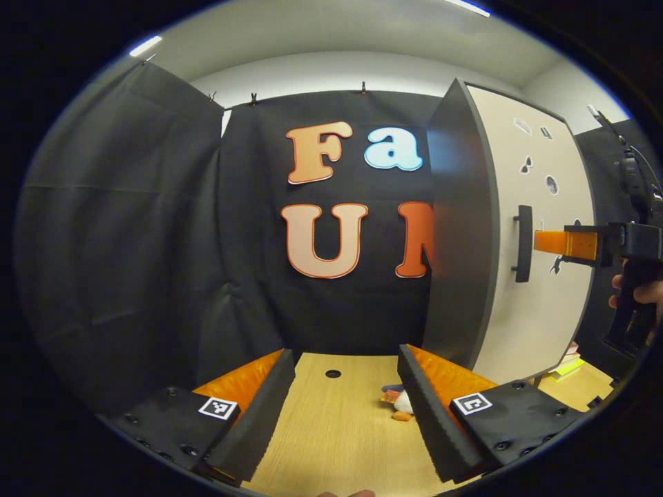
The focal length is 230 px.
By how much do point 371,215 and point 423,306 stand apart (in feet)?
1.509

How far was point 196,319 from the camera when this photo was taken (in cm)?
63.6

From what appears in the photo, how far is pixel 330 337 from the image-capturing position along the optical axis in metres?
0.843

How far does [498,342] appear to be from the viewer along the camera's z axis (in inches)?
12.09

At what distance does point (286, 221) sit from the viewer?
2.764 feet

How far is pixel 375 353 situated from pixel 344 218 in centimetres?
64.5

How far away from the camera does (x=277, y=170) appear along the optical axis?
84.4cm

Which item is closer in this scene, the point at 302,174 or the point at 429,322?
the point at 429,322

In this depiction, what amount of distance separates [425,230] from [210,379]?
1.050 meters

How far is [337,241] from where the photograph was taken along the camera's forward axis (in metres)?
0.830

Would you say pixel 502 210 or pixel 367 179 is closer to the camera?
pixel 502 210

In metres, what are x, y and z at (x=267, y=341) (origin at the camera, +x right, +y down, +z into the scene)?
(-0.290, 0.469, 0.878)

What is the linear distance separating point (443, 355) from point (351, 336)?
43.1cm

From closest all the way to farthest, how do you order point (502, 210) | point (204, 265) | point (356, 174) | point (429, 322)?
1. point (502, 210)
2. point (429, 322)
3. point (204, 265)
4. point (356, 174)

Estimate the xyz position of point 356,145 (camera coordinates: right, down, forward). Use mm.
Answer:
(100, -483, 813)

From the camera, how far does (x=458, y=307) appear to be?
43.1cm

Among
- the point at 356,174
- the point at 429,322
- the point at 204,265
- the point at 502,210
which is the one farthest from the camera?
the point at 356,174

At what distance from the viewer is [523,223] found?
0.843 feet

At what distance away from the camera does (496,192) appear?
0.297m

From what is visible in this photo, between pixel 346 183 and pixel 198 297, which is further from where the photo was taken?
pixel 346 183

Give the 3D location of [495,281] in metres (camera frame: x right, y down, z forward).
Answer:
(0.289, 0.067, 0.307)

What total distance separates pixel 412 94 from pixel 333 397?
1456mm

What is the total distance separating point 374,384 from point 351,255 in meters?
0.536
